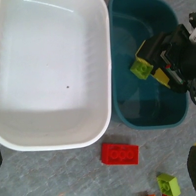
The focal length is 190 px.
(1) Could you work out how far sideways the hand must move to line up with the white tub near (44, 68)?
[A] left: 80 mm
[B] right: 80 mm
Solution: [A] left: 80 mm
(2) What is the depth gap between the gripper fingertips and the white tub near (44, 68), along the approach direction only?
[A] 121 mm
[B] 66 mm
[C] 220 mm
Solution: [C] 220 mm
